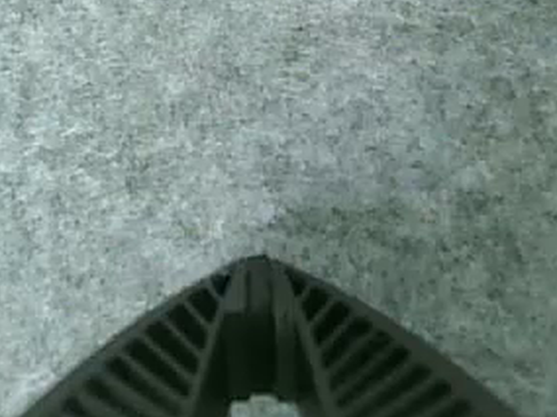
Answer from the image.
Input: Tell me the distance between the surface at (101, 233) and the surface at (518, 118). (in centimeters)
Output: Around 7.7cm
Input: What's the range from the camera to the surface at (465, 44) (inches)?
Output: Around 6.2in
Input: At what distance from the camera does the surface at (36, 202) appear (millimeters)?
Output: Around 162mm
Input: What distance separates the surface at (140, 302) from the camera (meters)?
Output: Around 0.156m
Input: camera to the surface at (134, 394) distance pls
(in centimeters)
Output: Around 9.9cm
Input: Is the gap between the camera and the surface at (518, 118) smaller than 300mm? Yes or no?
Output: Yes
